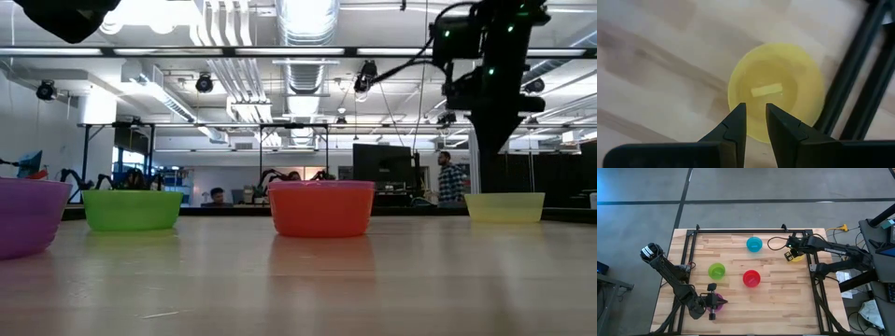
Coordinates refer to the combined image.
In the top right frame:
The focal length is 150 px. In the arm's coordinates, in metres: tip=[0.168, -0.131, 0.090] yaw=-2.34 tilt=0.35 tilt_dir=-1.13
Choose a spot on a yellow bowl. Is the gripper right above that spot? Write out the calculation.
Yellow bowl: pixel (808, 86)
Where the gripper would land: (744, 95)
Offset right in the image ~ 0.094 m
Offset up in the image ~ 0.012 m
Image right, in the arm's axes = (cos(yaw), sin(yaw)) = (cos(-2.34), sin(-2.34)) = (-0.696, -0.718)
Image up, in the arm's axes = (-sin(yaw), cos(yaw)) = (0.718, -0.696)
Move = offset right * image right + offset up * image up = 0.094 * (-0.696, -0.718) + 0.012 * (0.718, -0.696) = (-0.057, -0.076) m
Target = tip + move = (0.168, -0.131) + (-0.057, -0.076) = (0.111, -0.207) m
Length of the move = sqrt((-0.057)**2 + (-0.076)**2) = 0.095 m
Lined up (within 0.02 m)? 0.095 >= 0.02, so no
